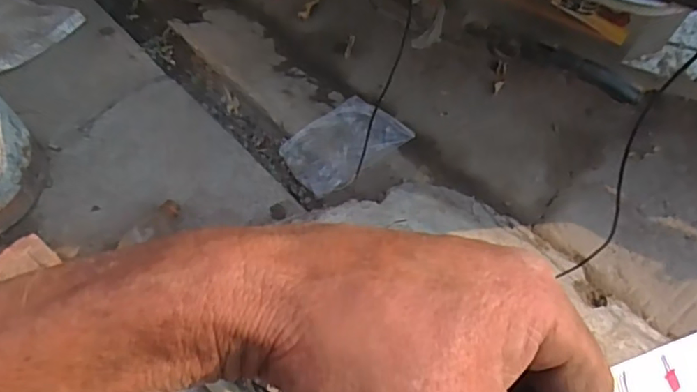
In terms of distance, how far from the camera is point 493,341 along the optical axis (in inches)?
5.75

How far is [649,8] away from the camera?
446mm

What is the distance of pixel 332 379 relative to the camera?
5.29 inches

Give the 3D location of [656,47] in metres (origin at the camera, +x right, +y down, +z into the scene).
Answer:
(0.438, -0.212, 0.766)

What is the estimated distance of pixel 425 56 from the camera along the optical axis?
1116 millimetres

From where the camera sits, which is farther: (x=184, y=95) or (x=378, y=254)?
(x=184, y=95)

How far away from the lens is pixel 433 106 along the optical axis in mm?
1031

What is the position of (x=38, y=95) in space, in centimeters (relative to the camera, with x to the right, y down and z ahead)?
(-65.7, -21.3, 113.9)

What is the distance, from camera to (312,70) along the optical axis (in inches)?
43.85

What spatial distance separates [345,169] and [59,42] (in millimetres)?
782

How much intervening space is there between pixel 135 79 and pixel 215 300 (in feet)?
3.66

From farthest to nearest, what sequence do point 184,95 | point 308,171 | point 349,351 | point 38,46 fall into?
point 38,46 > point 184,95 > point 308,171 > point 349,351

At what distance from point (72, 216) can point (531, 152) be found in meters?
0.82

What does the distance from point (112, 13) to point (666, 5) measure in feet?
4.00

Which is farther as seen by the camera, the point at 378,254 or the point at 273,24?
the point at 273,24

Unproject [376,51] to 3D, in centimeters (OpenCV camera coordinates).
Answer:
(5.9, -29.8, 111.4)

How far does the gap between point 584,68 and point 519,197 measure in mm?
238

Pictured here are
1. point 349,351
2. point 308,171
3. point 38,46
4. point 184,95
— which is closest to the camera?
point 349,351

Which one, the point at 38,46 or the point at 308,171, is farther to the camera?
the point at 38,46

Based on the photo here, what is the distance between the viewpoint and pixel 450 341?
139mm

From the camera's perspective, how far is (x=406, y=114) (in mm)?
1015

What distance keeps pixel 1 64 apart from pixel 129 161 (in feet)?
1.44

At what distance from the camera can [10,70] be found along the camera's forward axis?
1.19 m
